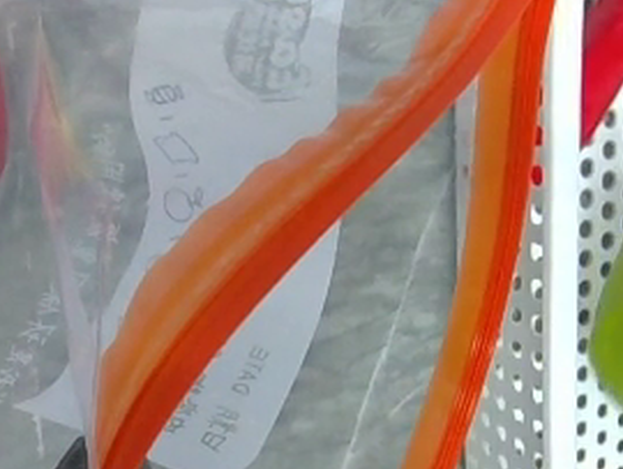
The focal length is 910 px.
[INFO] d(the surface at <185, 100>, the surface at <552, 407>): 15.1 centimeters
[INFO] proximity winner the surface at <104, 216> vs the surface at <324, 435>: the surface at <104, 216>
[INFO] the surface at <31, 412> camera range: 29.5 centimeters
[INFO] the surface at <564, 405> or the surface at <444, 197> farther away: the surface at <444, 197>
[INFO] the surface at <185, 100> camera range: 30.9 centimeters
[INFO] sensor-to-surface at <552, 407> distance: 27.4 centimeters
